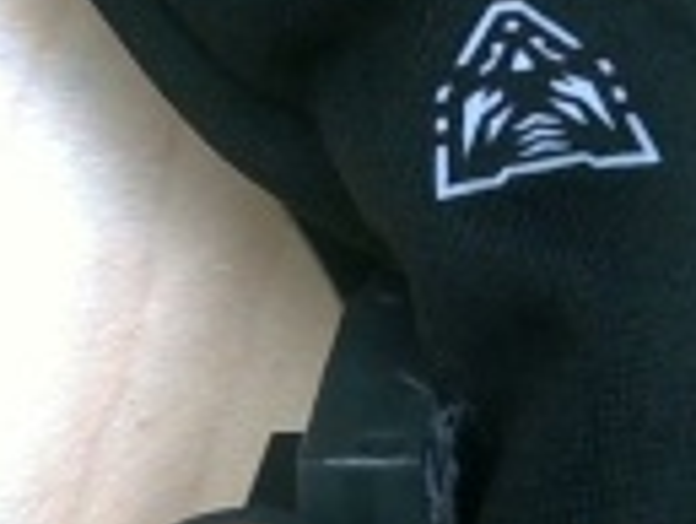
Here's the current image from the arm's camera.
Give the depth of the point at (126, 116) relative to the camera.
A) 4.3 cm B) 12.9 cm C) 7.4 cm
B

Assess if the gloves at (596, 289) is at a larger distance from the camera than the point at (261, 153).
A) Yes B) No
B

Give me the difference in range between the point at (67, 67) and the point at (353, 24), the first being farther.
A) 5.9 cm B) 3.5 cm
B

